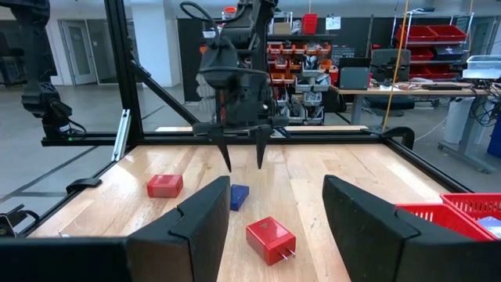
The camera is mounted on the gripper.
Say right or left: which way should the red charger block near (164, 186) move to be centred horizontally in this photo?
Right.
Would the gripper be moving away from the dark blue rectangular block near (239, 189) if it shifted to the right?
Yes.
